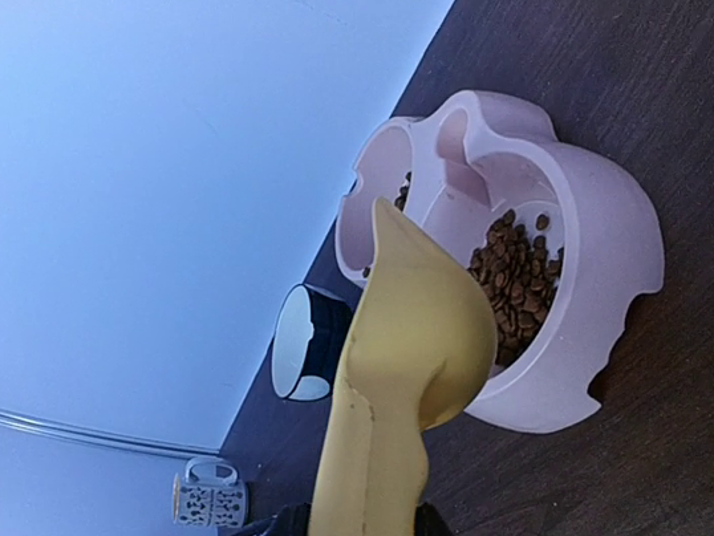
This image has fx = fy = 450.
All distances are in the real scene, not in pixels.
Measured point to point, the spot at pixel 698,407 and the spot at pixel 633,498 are 4.9cm apart.
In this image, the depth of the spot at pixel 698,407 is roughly 14.0cm.
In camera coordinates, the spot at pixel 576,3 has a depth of 24.7cm.
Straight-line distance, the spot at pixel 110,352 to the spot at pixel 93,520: 42.0cm.
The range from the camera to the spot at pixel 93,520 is 76.1cm.
